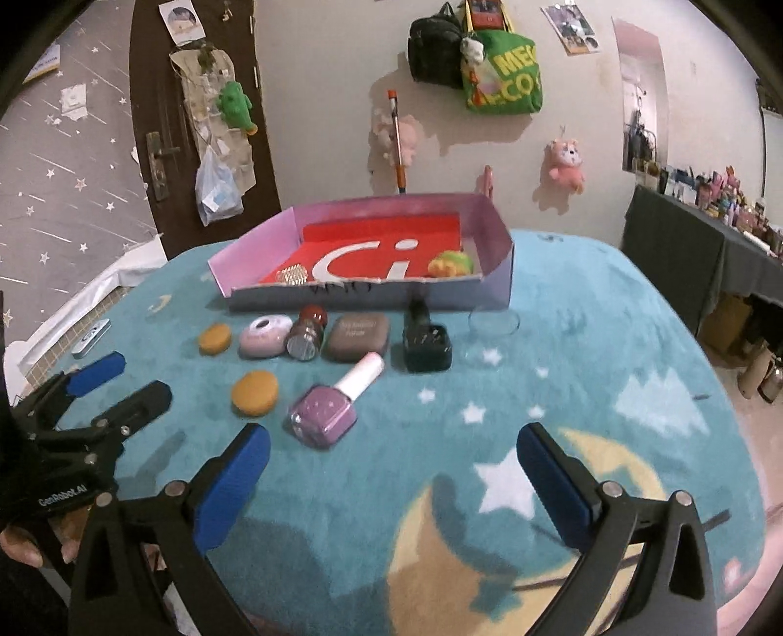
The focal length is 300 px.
Advising a photographer using on-camera flash on two matching objects: which risks being overexposed, the nail polish bottle located at (425, 341) or the green-hooded bear figurine? Answer: the nail polish bottle
If you cut the photo vertically between the nail polish bottle located at (425, 341) and the green-hooded bear figurine, would the green-hooded bear figurine be on the left-hand piece? Answer: yes
If a plate must go to the right of both the green-hooded bear figurine and the nail polish bottle located at (425, 341) in the image, which one must it go beside, the nail polish bottle located at (425, 341) or the green-hooded bear figurine? Answer: the nail polish bottle
With pixel rows counted downward from the top edge, which has the smaller row number, the green-hooded bear figurine or the nail polish bottle located at (425, 341)? Answer: the green-hooded bear figurine
